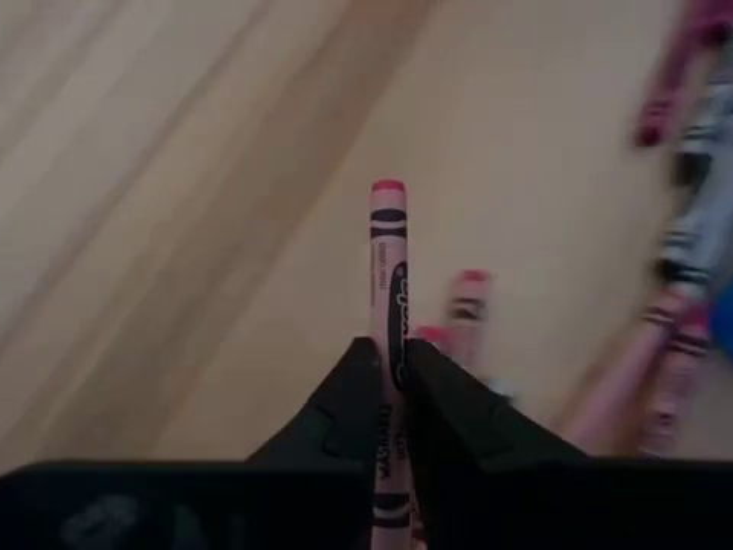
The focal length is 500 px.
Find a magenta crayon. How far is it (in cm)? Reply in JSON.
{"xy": [388, 199], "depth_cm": 11.8}
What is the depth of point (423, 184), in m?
0.159
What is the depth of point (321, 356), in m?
0.143
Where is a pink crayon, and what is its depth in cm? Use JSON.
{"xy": [689, 341], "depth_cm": 15.1}
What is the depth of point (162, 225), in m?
0.146
